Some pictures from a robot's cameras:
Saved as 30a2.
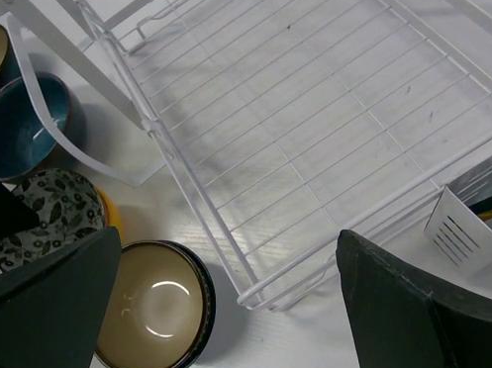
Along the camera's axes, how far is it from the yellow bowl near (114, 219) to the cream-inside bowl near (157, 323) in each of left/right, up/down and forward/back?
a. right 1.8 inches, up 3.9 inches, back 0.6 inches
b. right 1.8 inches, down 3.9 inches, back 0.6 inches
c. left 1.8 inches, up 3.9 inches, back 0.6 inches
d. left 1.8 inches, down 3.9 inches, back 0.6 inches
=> b
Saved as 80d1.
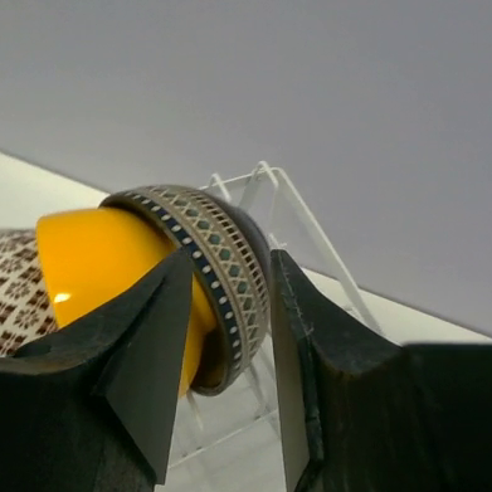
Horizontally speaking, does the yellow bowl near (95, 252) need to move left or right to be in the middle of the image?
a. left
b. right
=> b
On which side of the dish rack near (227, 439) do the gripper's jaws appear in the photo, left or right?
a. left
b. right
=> b
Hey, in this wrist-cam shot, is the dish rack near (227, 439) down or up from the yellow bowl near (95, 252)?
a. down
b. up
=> a
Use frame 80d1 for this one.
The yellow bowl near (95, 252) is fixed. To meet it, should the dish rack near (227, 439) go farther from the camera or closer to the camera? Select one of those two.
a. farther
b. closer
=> b
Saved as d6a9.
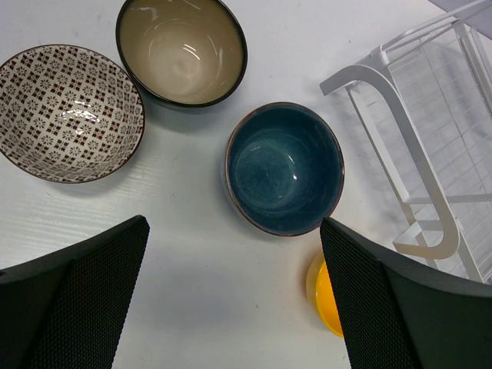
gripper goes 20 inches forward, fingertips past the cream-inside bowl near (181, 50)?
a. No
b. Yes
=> b
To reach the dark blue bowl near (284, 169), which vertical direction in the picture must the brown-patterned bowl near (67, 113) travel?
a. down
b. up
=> a
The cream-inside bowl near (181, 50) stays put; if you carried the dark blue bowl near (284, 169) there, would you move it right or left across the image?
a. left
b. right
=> a
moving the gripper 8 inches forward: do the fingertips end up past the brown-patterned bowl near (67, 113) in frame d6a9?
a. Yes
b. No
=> a
